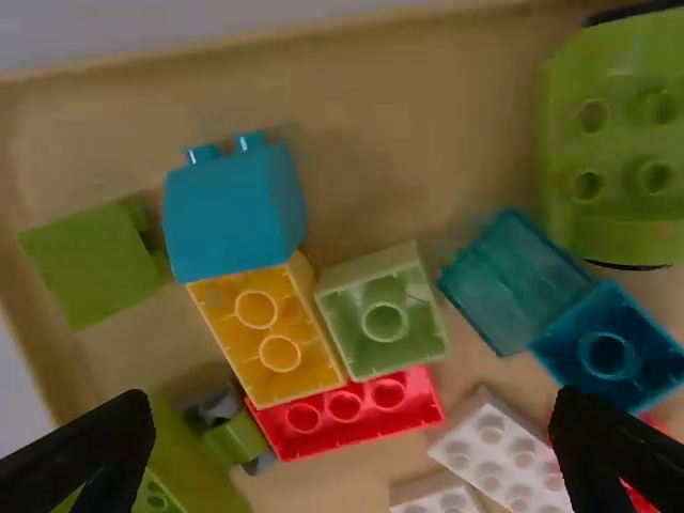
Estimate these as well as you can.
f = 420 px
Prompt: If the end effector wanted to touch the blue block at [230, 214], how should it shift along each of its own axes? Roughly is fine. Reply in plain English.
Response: It needs 0.03 m to the left, 0.03 m up and 0.04 m forward.

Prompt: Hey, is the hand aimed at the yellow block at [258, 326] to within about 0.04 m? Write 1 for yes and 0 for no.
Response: 1

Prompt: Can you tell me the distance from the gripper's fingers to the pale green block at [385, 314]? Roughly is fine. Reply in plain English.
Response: Estimated at 0.04 m.

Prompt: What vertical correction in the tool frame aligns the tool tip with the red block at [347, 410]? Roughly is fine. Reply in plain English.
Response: The up/down move of the end effector in its own frame that lines it up with the red block at [347, 410] is 0.04 m down.

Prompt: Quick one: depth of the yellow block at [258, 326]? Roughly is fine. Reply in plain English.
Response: Roughly 0.13 m from the viewpoint.

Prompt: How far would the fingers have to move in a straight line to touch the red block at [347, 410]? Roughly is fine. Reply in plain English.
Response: About 0.06 m from the red block at [347, 410].

